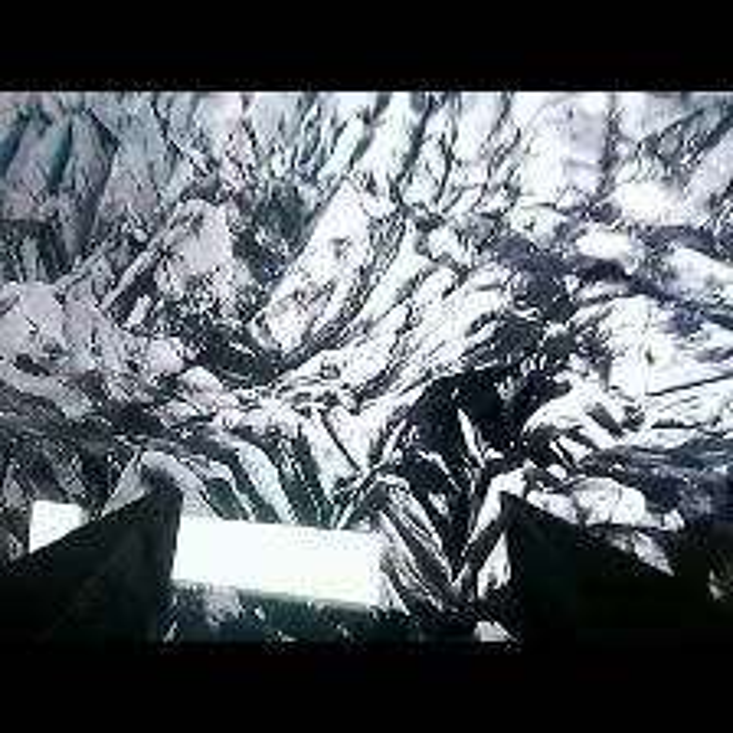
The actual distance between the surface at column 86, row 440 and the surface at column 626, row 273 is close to 370 mm.
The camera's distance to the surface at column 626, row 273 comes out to 428 mm.
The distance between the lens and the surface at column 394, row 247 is 469 mm.
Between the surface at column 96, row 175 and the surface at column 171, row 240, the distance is 76 mm.
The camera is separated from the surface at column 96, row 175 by 528 mm.
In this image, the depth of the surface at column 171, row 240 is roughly 514 mm.
